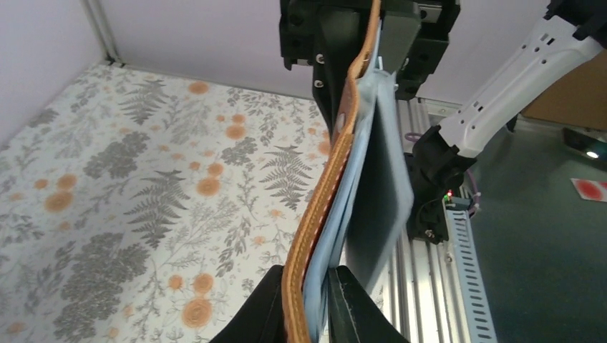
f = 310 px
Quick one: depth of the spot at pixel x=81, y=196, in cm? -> The depth is 51.7 cm.
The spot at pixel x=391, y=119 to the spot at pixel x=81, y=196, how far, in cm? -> About 58.8 cm apart.
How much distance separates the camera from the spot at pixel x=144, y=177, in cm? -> The camera is 55.4 cm from the spot at pixel x=144, y=177.
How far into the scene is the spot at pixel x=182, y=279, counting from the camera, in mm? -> Its depth is about 451 mm.
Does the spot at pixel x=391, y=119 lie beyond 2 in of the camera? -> Yes.
